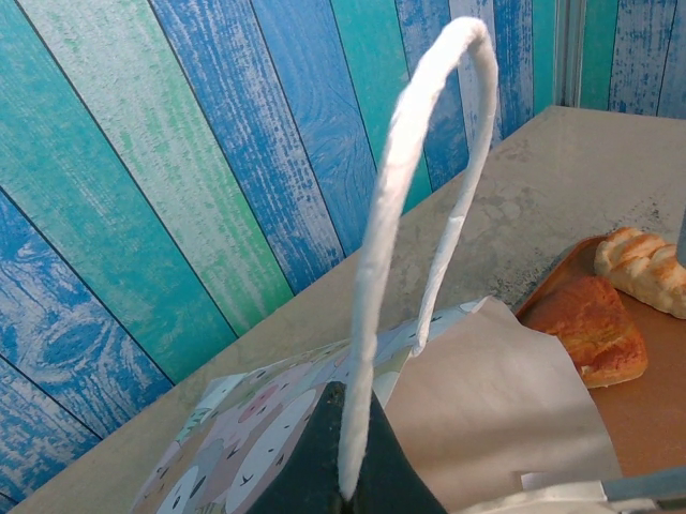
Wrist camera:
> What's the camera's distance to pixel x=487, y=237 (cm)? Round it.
55 cm
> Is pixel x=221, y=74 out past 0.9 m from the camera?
No
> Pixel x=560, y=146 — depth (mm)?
665 mm
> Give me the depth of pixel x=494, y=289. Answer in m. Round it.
0.48 m
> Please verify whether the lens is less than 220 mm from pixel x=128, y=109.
No
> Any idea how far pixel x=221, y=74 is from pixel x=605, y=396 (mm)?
470 mm
